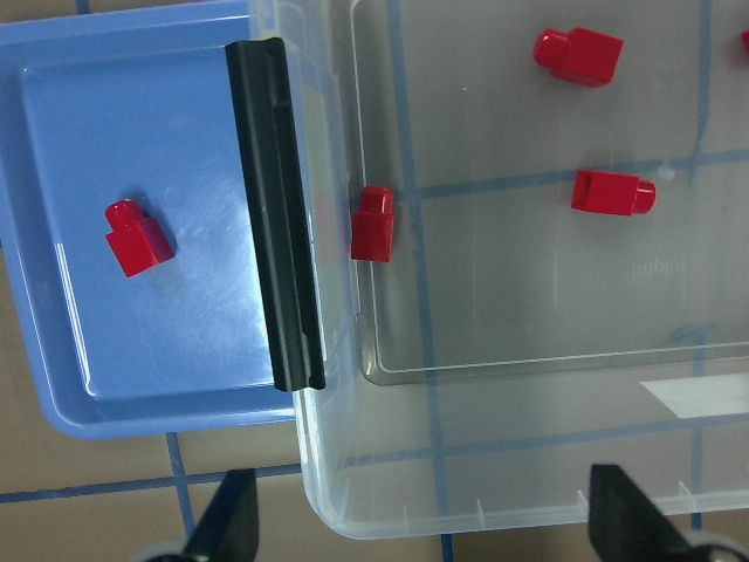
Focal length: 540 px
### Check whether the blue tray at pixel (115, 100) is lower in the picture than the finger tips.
no

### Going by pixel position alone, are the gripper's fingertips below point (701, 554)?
no

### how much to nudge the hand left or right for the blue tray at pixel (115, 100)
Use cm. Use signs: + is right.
-22.1

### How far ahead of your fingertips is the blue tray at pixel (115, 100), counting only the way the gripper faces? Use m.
0.286

